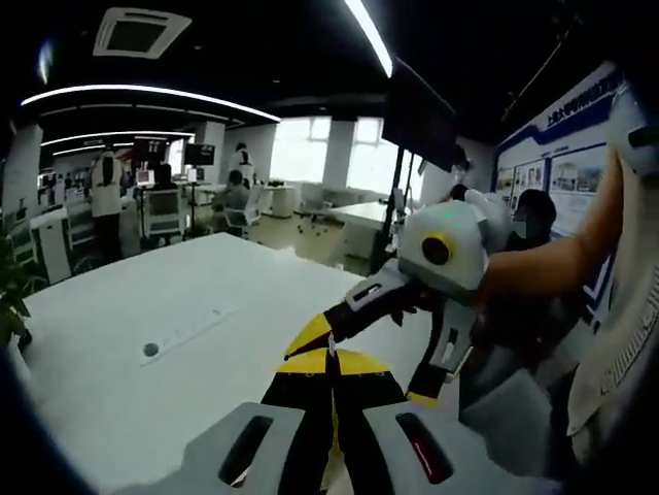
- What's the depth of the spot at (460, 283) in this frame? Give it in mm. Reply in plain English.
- Its depth is about 136 mm.
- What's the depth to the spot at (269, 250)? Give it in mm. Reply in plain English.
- The camera is 971 mm from the spot at (269, 250).
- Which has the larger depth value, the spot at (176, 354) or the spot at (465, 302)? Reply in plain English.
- The spot at (176, 354) is deeper.
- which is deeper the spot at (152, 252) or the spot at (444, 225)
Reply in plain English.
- The spot at (152, 252) sits farther back.
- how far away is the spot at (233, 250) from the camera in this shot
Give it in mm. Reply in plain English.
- Somewhere near 909 mm.
